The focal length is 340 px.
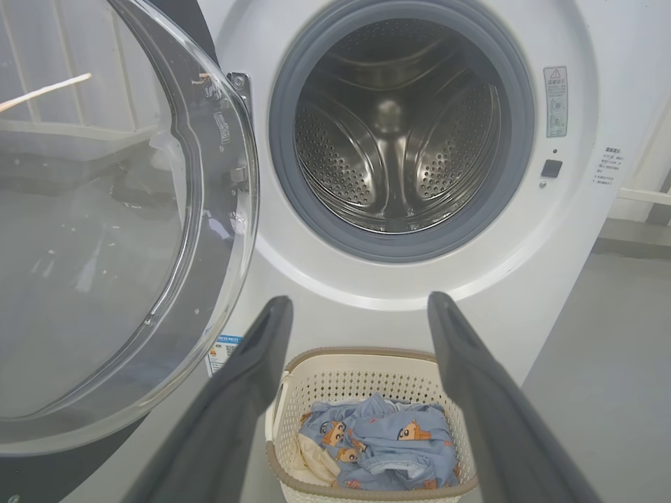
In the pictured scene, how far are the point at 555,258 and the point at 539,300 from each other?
0.075 meters

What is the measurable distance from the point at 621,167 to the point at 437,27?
28.6 centimetres

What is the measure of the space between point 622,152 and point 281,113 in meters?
0.420

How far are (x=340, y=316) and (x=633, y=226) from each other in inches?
55.64

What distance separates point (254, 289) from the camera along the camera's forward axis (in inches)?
20.79

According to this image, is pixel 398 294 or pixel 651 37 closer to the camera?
pixel 651 37

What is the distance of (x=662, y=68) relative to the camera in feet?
1.093

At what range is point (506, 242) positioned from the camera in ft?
1.555

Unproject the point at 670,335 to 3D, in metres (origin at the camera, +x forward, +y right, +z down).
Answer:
(0.828, 0.904, 0.231)

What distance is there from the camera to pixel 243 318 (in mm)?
559

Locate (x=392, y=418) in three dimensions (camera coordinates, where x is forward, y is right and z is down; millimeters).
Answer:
(476, 79, 232)

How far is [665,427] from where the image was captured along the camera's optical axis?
587mm

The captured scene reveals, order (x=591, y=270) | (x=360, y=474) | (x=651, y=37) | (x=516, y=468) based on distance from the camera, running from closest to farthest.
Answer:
1. (x=516, y=468)
2. (x=651, y=37)
3. (x=360, y=474)
4. (x=591, y=270)

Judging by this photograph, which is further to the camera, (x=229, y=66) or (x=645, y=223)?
(x=645, y=223)

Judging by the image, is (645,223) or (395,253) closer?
(395,253)

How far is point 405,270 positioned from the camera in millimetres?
517

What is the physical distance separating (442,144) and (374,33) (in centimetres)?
16.1

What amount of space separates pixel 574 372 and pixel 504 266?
0.433m

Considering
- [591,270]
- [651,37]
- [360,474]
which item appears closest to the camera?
[651,37]

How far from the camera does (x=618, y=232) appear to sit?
1220mm

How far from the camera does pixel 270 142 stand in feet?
1.414

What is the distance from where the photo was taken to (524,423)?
6.4 cm

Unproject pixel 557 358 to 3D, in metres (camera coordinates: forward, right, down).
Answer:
(0.744, 0.508, 0.246)
